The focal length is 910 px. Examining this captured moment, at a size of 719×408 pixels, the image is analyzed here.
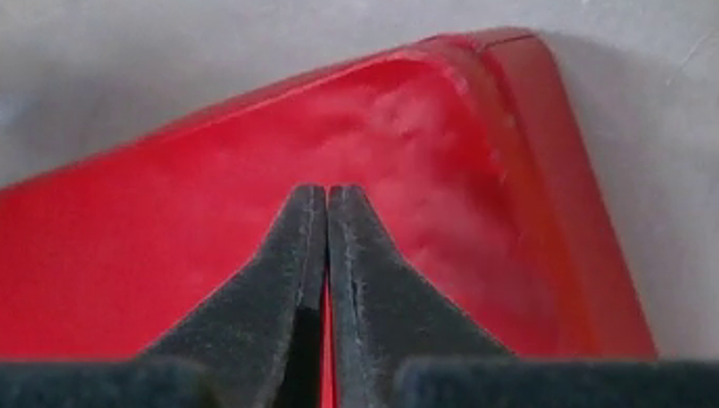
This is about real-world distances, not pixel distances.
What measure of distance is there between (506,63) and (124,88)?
0.137 meters

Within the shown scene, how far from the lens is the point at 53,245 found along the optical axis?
0.213 meters

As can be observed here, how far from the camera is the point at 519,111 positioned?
0.604 ft

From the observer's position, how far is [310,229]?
0.398 feet

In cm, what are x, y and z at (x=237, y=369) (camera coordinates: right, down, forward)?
(-1.0, 1.4, 7.8)

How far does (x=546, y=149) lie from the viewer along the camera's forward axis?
19.4 centimetres

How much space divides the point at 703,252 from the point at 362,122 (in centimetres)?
10.0

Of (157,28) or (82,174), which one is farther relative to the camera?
(157,28)

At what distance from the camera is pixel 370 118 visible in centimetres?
18.0

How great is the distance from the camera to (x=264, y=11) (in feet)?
0.843

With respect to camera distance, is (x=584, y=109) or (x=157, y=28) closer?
(x=584, y=109)

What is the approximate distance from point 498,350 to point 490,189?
90 millimetres

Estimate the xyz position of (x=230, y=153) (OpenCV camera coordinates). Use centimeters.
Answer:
(-2.7, -1.1, 19.2)

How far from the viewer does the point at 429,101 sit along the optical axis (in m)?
0.174

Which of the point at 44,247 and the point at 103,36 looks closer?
the point at 44,247

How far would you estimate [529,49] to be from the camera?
215 millimetres

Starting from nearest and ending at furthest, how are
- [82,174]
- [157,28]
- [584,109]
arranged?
[82,174]
[584,109]
[157,28]

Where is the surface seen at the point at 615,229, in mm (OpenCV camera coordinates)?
(65, 6, 233)

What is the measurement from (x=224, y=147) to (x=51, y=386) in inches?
6.26

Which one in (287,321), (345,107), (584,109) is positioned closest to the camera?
(287,321)

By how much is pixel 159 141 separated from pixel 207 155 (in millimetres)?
12

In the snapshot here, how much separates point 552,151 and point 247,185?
67 mm

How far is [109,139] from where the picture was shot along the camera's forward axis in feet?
0.941
